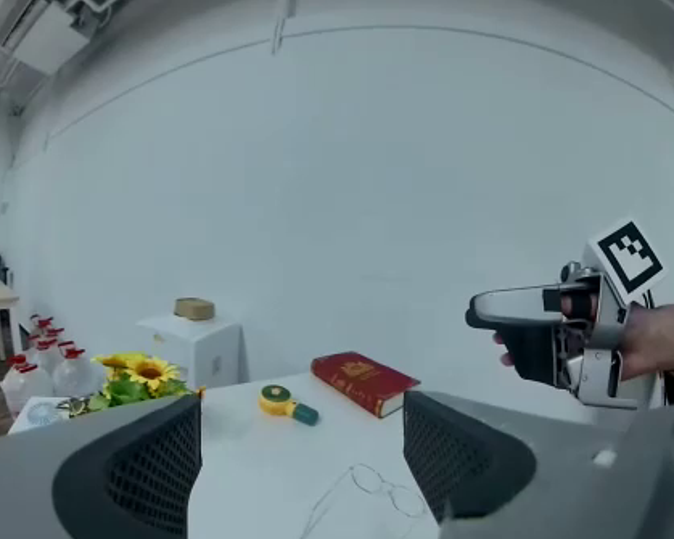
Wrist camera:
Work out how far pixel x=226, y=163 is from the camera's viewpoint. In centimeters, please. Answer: Around 96.6 cm.
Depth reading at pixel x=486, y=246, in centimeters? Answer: Roughly 81.6 cm from the viewpoint.
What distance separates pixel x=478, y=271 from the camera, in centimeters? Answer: It's 82.2 cm away.
